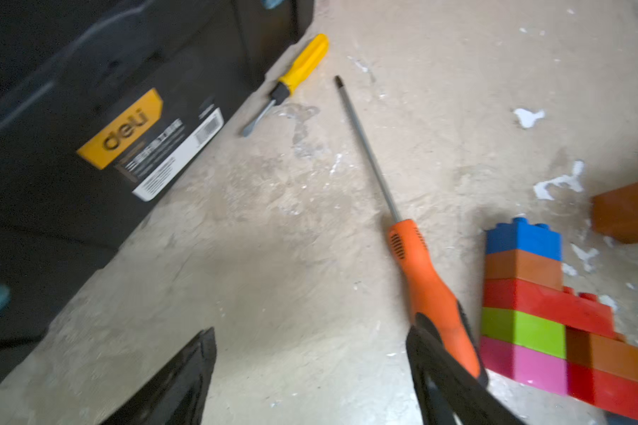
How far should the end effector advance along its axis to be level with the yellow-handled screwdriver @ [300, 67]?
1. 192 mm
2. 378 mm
1
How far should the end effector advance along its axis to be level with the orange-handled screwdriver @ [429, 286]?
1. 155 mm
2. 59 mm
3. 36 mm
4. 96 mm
2
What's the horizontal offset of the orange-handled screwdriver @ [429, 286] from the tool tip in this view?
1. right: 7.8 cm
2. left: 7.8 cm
1
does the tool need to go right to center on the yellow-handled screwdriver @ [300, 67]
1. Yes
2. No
2
